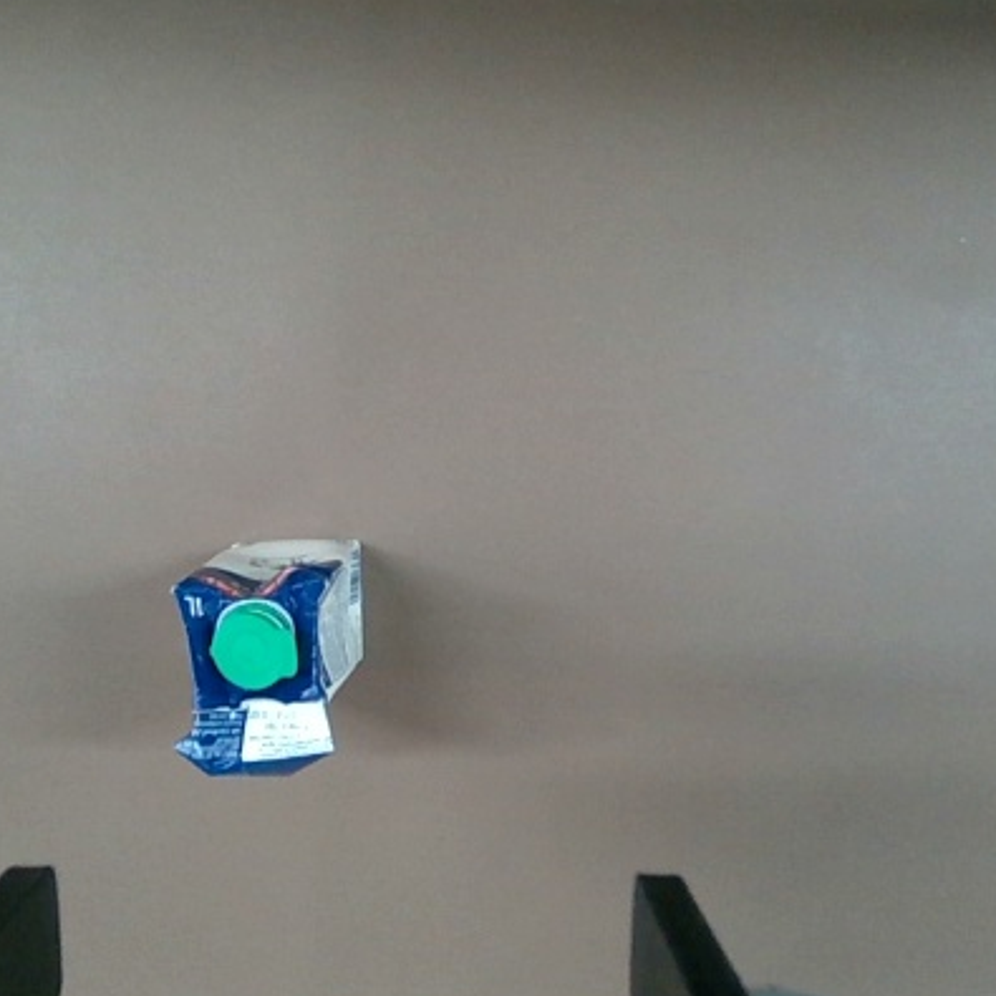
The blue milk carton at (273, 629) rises 0.198 m from the table.
